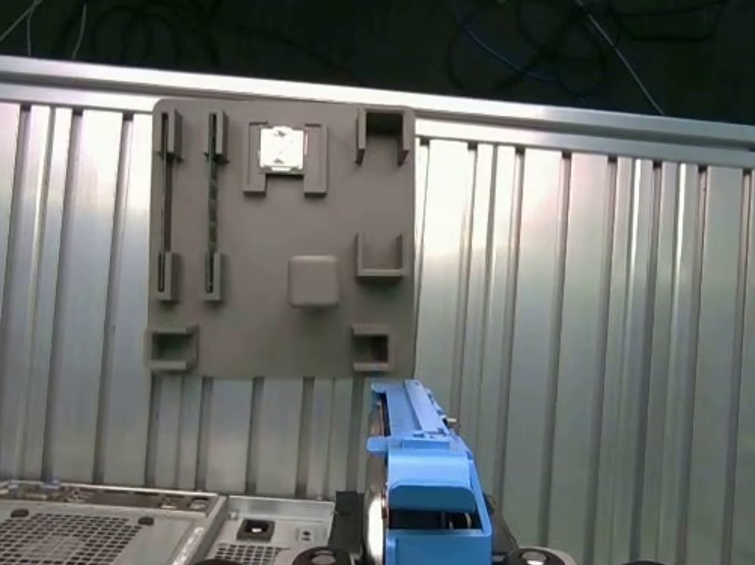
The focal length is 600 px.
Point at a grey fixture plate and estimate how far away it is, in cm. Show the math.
Pixel: (287, 240)
Edge pixels: (280, 378), (283, 103)
Size in pixels = sqrt((283 - 280)^2 + (378 - 103)^2) = 275 px
Real size: about 21.3 cm
Depth = focal length * real size / size in pixels = 600 * 21.3 / 275 = 46.5 cm
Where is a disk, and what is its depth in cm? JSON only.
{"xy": [421, 496], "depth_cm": 11.4}
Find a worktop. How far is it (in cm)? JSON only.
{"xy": [617, 315], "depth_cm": 48.1}
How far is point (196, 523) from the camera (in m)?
0.393
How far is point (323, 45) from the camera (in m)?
1.268
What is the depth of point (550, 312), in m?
0.479
